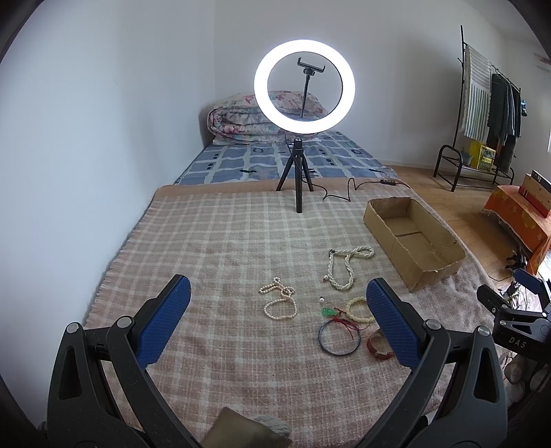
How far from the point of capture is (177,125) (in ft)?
2.70

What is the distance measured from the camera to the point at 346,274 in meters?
0.40

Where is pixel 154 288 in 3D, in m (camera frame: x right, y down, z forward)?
(-0.247, 0.144, 0.361)

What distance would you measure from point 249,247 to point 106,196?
15.36 inches

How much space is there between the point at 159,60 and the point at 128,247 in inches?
26.97

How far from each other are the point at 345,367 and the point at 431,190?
1790 mm

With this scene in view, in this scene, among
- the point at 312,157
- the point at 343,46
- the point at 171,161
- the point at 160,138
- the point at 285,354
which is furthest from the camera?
the point at 343,46

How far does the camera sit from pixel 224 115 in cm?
114.5

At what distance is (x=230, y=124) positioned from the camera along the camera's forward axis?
1.19 m

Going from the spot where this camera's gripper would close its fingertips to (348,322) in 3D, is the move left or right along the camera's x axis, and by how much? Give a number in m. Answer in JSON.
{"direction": "right", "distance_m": 0.122}

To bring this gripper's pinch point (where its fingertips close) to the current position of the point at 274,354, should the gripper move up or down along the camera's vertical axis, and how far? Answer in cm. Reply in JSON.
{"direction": "down", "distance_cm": 17.3}

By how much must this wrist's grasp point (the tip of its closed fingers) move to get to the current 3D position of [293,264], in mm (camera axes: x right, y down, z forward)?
(35, 61, 298)

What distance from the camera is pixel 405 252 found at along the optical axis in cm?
36.1

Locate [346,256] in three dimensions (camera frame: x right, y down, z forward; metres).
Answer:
(0.154, 0.085, 0.443)

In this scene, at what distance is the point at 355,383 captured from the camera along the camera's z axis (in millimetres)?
223

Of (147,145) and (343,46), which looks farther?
(343,46)

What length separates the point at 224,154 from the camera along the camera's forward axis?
111.2 centimetres

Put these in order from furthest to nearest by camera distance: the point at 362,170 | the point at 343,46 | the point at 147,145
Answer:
1. the point at 343,46
2. the point at 362,170
3. the point at 147,145

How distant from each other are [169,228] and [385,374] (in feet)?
1.92

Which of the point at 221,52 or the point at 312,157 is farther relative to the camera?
the point at 221,52

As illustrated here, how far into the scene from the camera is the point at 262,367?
256 mm

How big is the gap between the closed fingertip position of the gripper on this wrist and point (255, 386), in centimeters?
22.8

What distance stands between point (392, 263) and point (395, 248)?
0.04 metres

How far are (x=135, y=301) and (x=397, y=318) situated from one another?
17.32 inches

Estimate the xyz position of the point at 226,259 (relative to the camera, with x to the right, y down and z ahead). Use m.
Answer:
(-0.106, 0.089, 0.441)

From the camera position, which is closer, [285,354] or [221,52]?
[285,354]

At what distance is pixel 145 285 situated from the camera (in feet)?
1.19
